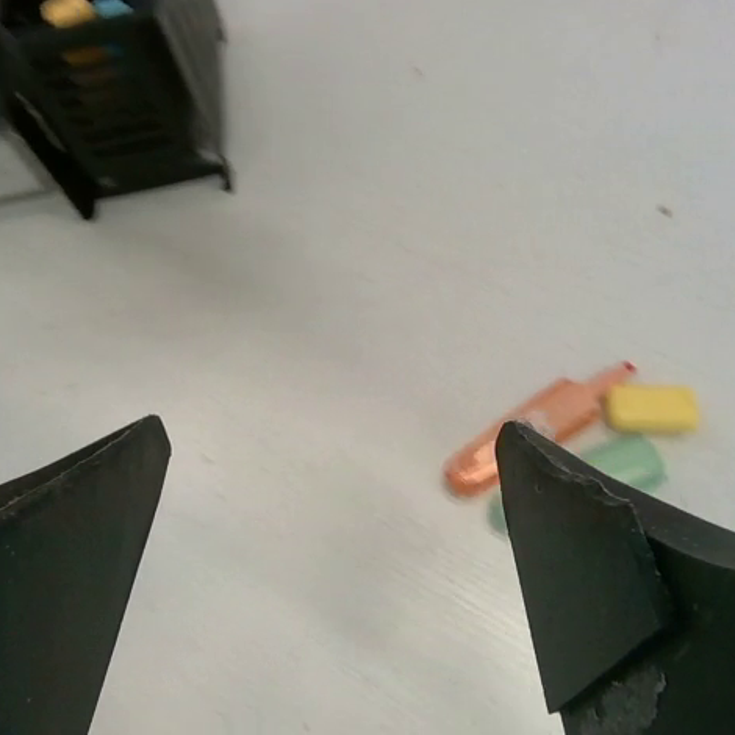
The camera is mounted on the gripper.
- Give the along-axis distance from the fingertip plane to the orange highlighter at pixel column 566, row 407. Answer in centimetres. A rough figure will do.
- 10 cm forward.
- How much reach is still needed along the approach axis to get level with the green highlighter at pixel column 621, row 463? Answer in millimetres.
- Roughly 70 mm ahead of the tips.
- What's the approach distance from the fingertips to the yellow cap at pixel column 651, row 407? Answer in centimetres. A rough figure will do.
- Approx. 9 cm.
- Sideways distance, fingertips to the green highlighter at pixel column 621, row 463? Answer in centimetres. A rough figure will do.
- 13 cm to the right, roughly.
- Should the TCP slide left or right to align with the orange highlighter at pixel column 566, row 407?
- Pretty sure it's right.
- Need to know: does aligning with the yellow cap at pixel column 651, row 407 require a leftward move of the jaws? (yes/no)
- no
